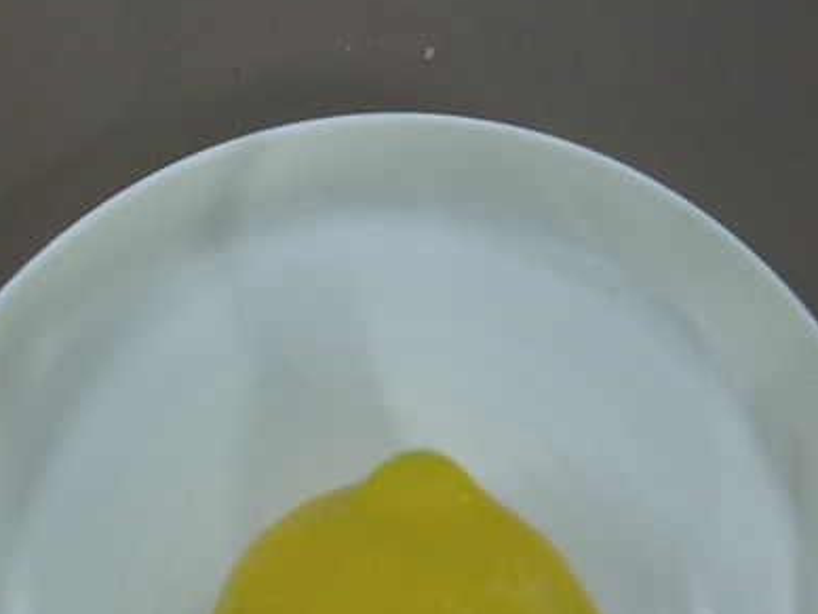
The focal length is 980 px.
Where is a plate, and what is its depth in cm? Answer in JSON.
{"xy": [327, 296], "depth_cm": 18.4}
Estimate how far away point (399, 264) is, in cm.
18.6
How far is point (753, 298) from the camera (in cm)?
18.3
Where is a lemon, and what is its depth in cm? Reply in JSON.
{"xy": [403, 581], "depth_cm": 14.8}
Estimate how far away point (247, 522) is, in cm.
17.9
